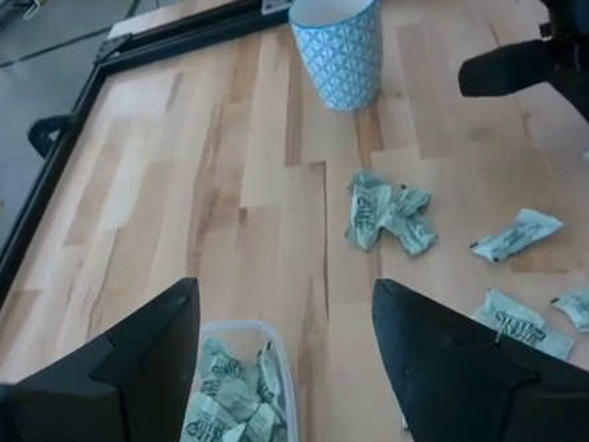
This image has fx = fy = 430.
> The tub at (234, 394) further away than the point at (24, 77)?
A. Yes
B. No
B
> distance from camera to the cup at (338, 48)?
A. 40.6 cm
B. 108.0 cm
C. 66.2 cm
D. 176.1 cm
A
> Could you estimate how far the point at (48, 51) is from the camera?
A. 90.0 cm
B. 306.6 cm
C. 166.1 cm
B
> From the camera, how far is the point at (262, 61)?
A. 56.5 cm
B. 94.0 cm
A
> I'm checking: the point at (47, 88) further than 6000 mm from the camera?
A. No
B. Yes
A
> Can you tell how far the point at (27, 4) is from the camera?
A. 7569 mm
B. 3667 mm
B
